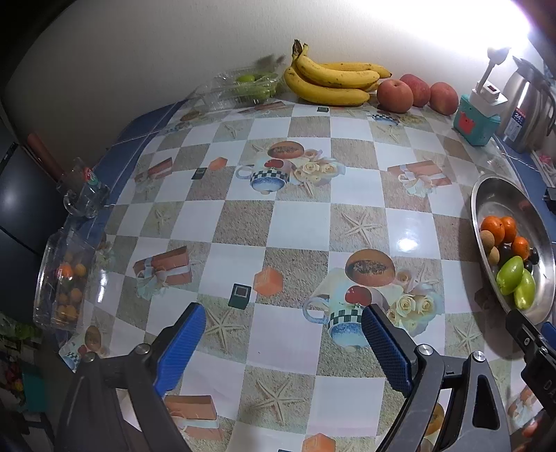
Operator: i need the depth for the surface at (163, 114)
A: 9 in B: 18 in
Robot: B: 18 in
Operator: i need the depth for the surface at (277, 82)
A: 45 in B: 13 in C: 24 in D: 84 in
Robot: B: 13 in
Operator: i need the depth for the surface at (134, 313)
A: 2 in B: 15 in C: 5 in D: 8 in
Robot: D: 8 in
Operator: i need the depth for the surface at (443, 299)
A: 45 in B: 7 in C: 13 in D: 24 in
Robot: B: 7 in
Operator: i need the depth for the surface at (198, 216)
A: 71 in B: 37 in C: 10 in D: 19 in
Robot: C: 10 in
